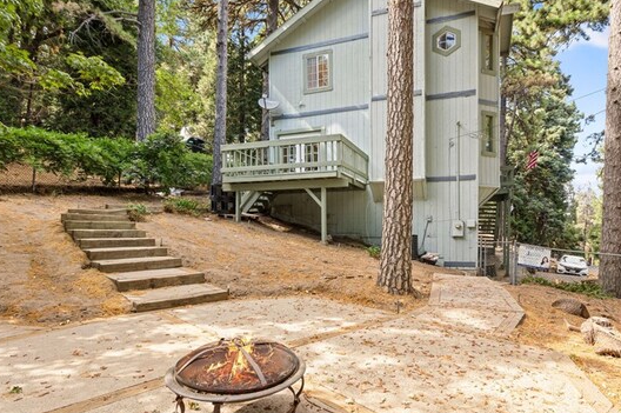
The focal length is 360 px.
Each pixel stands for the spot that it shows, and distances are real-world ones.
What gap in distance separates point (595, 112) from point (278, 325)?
12.8 m

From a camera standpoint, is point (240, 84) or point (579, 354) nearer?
point (579, 354)

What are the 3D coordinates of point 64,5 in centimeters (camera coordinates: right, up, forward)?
(-900, 736, 1374)

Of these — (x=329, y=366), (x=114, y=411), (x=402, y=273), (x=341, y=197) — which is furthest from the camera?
(x=341, y=197)

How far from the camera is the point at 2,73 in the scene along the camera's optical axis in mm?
5000

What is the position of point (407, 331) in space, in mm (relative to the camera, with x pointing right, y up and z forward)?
(1203, -1541, 4399)

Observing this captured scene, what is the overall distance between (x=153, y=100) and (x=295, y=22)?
5928 millimetres

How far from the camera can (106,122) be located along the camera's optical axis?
54.9ft

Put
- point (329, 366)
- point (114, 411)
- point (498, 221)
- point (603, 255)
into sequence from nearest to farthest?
point (114, 411), point (329, 366), point (603, 255), point (498, 221)

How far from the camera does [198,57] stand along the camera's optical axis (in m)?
25.7

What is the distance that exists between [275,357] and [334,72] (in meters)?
12.1

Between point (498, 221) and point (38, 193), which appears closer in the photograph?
point (38, 193)

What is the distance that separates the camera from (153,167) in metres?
11.5

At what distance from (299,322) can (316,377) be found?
1.55 metres

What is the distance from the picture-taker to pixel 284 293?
620 cm

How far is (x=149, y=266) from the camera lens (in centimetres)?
652

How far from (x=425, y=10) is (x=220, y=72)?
7.07 m

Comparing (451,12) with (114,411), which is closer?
(114,411)

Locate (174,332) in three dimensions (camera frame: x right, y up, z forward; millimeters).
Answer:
(-1528, -1424, 4140)

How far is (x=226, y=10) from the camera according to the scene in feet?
40.4

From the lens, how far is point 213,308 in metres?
5.19

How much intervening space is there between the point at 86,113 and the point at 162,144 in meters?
7.29

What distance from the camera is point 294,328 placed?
4366 millimetres
